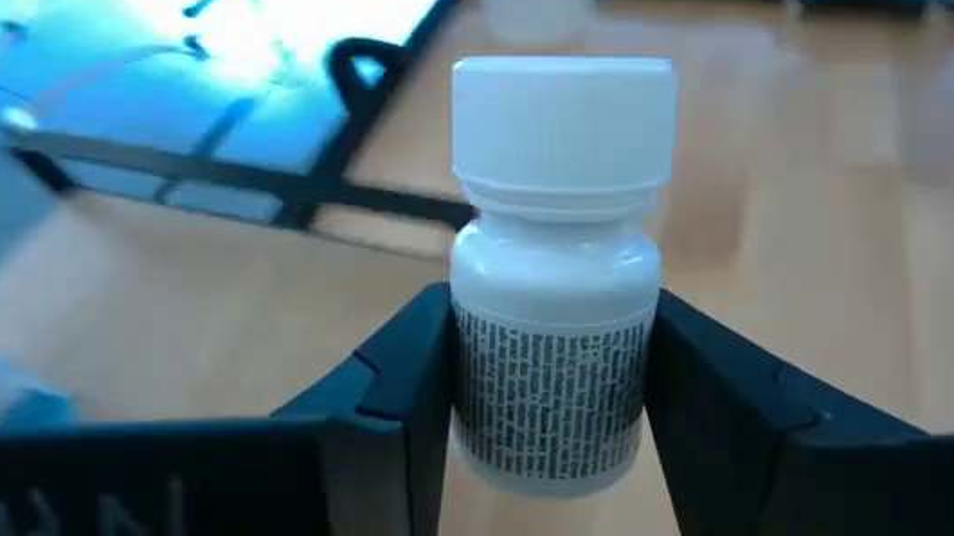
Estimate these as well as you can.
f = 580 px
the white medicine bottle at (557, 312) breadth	3 cm
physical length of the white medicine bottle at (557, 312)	7 cm
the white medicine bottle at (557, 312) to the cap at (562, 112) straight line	3 cm
